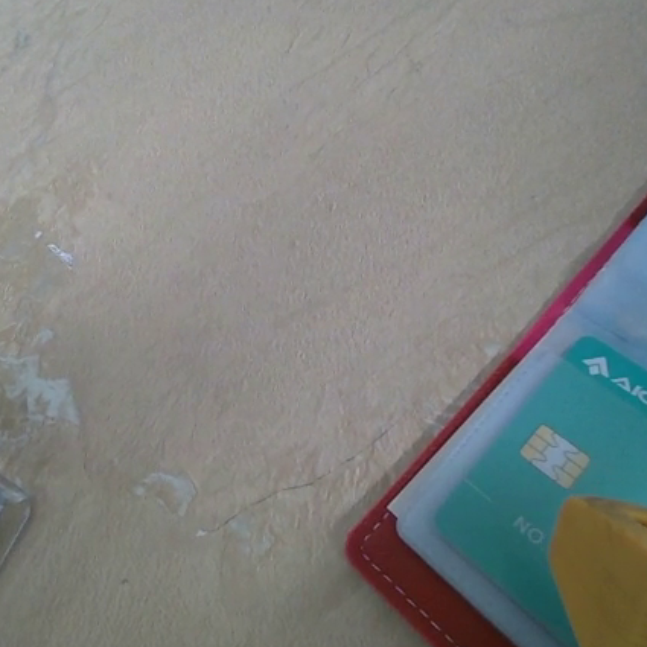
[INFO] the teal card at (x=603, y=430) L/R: Right
